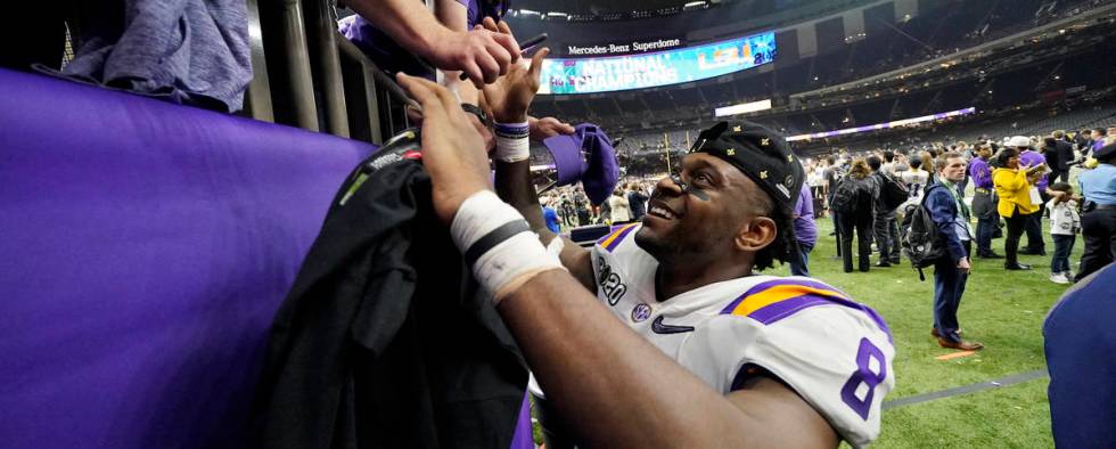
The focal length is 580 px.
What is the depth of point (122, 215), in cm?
74.2
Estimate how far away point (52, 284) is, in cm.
69.3
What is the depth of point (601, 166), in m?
1.635
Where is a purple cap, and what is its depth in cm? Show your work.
Location: (585, 161)
Opposite edges: (565, 136), (612, 192)
Apparent size = sqrt((612 - 565)^2 + (192 - 136)^2) = 73 px
True size ≈ 20.0 cm
Depth = focal length * true size / apparent size = 580 * 20.0 / 73 = 158.9 cm
